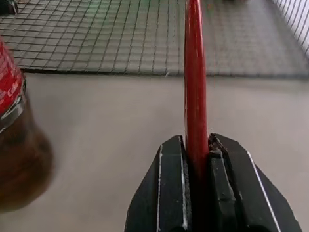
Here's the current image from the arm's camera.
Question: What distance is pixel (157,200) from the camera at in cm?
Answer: Approximately 6.2cm.

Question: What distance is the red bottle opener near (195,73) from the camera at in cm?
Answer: Approximately 8.3cm.

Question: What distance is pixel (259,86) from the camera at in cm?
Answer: Approximately 25.4cm.

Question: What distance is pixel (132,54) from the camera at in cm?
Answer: Approximately 27.6cm.

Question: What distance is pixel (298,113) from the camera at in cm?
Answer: Approximately 23.0cm.

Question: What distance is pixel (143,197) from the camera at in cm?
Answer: Approximately 6.4cm.

